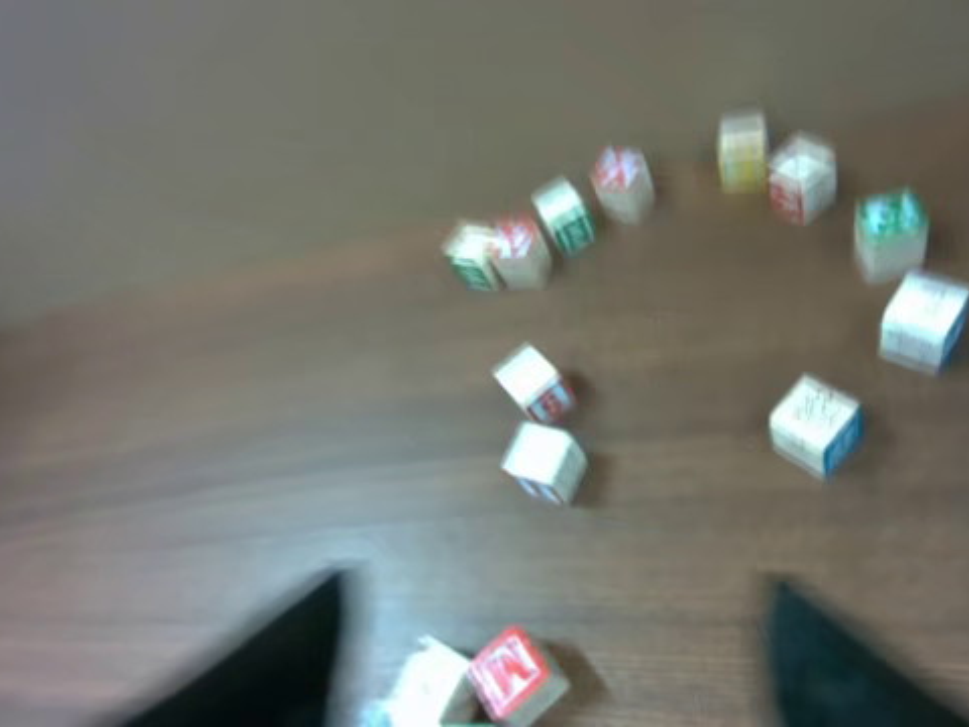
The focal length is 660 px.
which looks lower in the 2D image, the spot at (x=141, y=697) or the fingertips the spot at (x=141, y=697)
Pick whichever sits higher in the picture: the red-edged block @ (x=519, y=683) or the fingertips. the fingertips
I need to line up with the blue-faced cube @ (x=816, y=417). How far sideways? right by 121 mm
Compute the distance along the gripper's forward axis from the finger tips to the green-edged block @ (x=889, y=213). 292 mm
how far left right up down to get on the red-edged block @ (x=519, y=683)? left by 17 mm / down by 177 mm
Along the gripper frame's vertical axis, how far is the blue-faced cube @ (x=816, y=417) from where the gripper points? down by 81 mm
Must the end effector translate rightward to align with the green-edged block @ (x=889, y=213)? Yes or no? yes
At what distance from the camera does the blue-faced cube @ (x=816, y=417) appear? 309 mm
